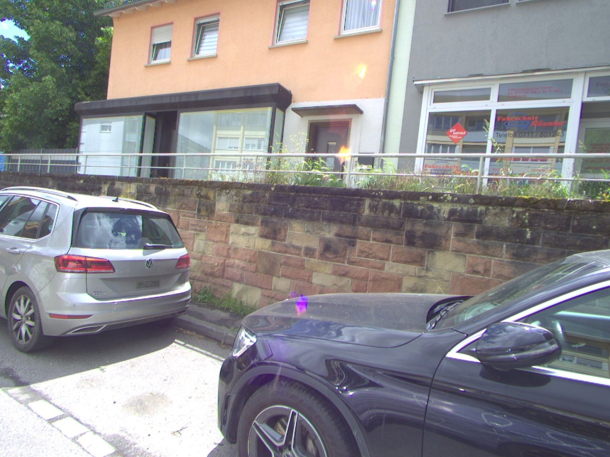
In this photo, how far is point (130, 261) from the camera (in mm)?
3841

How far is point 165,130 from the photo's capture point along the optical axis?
491 inches

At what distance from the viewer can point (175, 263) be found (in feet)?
14.5

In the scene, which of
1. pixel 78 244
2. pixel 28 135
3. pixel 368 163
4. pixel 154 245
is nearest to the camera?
pixel 78 244

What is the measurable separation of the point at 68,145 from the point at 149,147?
481cm

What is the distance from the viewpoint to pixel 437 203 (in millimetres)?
4198

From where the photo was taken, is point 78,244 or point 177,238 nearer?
point 78,244

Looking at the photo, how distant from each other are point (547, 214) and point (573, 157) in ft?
1.98

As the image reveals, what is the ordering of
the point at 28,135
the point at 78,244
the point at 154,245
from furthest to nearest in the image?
the point at 28,135, the point at 154,245, the point at 78,244

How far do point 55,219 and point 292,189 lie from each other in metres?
2.72

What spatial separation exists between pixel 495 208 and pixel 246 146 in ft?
27.1

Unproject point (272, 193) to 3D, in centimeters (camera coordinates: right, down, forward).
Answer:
(-46, -47, 536)

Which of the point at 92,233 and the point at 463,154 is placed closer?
the point at 92,233

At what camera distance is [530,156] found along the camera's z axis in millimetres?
3842

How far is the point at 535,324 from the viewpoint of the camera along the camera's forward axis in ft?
8.80

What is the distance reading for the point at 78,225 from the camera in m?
3.71

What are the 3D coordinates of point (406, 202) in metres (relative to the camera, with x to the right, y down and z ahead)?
(1.17, -0.28, 4.33)

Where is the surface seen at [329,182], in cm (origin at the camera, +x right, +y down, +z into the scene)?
(34, -60, 519)

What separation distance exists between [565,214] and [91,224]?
462 cm

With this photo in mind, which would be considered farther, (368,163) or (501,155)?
(368,163)

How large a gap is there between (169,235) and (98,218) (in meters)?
0.80

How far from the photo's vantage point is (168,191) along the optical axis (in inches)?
256

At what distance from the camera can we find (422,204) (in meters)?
4.28
